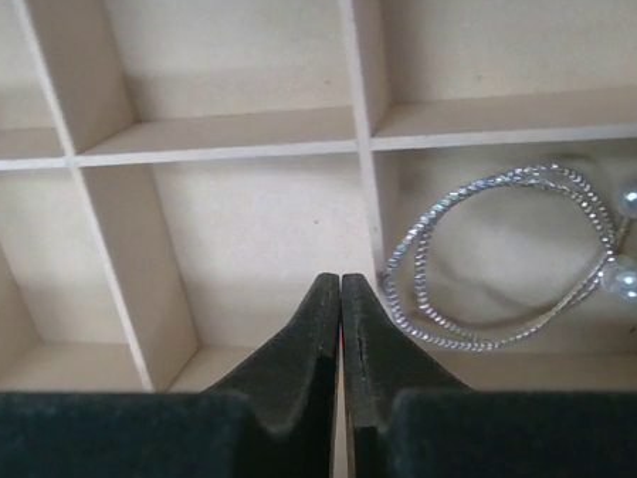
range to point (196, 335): 222mm
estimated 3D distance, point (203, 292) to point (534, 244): 109mm
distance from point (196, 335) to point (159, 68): 94mm
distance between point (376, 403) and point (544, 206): 111mm
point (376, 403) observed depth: 74mm
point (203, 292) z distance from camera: 212mm
